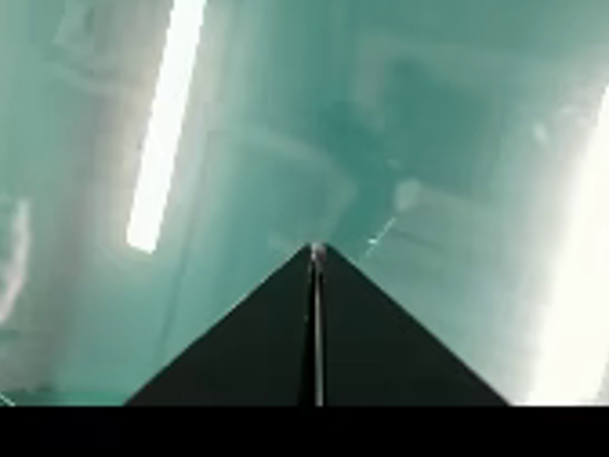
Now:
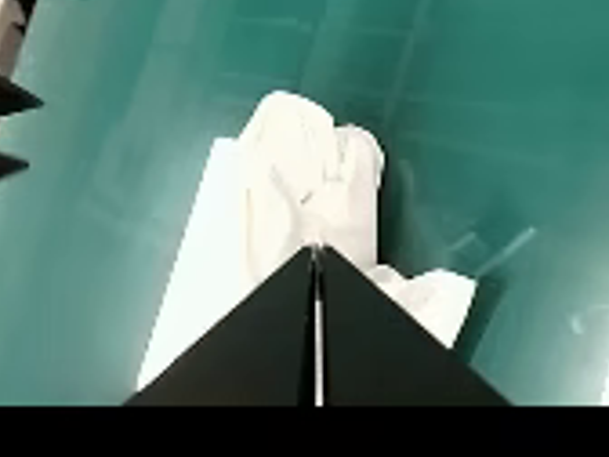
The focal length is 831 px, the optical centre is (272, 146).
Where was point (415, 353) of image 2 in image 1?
on the gripper
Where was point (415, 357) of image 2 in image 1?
on the gripper
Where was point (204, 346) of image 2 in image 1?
on the gripper
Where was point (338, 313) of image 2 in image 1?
on the gripper
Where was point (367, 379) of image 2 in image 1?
on the gripper
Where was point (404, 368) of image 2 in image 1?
on the gripper
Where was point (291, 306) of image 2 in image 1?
on the gripper
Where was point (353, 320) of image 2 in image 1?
on the gripper
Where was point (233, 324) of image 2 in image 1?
on the gripper
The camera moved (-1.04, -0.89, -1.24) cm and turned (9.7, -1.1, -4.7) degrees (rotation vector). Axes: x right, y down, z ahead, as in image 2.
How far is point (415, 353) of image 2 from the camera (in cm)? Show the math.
In image 1: it moves with the camera, so can't triangulate
Depth by eye ~ 11.5 cm
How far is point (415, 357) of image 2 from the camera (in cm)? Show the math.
In image 1: it moves with the camera, so can't triangulate
Depth by eye ~ 11.4 cm
